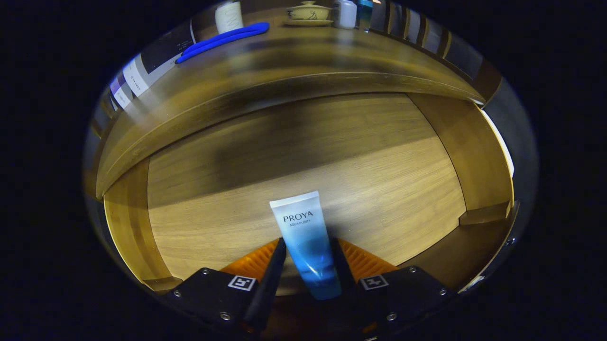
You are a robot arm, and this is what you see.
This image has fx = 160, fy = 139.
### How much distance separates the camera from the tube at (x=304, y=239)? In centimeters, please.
It's 12.3 cm away.

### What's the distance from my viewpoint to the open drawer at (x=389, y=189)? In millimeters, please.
Maybe 152 mm.

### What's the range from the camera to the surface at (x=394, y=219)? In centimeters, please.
Roughly 14.4 cm.

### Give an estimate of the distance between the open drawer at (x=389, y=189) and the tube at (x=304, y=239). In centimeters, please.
I get 10.6 cm.

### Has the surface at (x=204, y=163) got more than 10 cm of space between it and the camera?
Yes.

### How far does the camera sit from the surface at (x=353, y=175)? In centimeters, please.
Somewhere near 15.8 cm.

